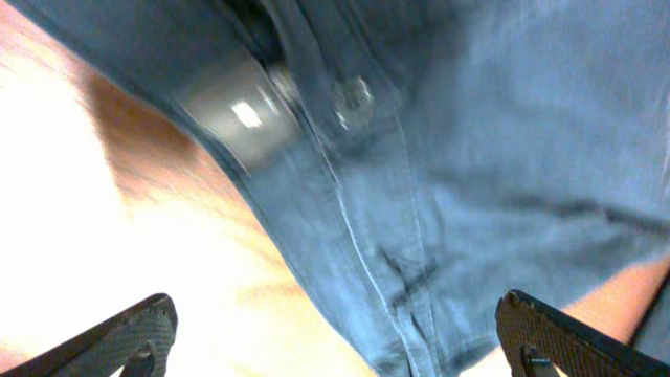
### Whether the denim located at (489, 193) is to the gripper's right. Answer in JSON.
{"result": true}

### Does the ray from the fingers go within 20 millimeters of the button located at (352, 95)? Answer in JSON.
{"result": false}

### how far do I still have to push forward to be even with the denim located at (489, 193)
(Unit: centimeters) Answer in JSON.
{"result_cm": 11.9}

